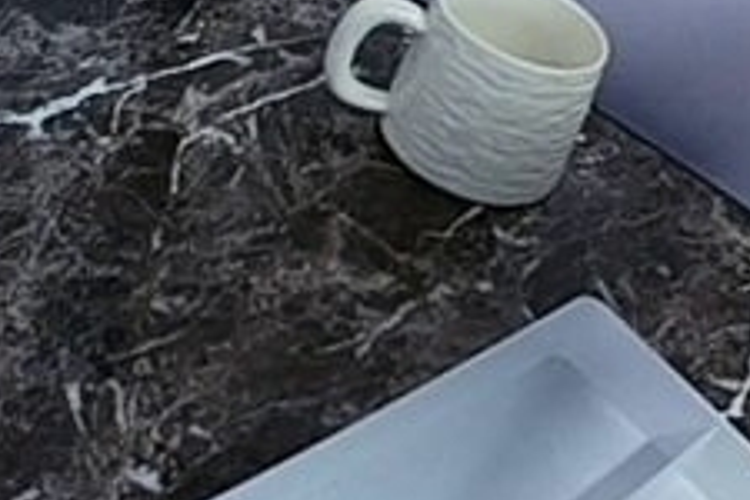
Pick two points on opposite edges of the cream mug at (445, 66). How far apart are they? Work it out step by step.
True span ≈ 12.7 cm
Opposite edges: (340, 22), (580, 123)
Span in pixels = sqrt((580 - 340)^2 + (123 - 22)^2) = 260 px
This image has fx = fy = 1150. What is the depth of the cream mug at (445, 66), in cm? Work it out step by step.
Distance from the camera = focal length * true span / span in pixels = 1150 * 12.7 / 260 = 56.2 cm
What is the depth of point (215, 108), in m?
0.574
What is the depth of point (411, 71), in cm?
55.4
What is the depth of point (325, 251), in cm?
52.0
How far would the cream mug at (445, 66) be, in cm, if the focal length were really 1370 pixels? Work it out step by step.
Distance from the camera = focal length * true span / span in pixels = 1370 * 12.7 / 260 = 66.9 cm
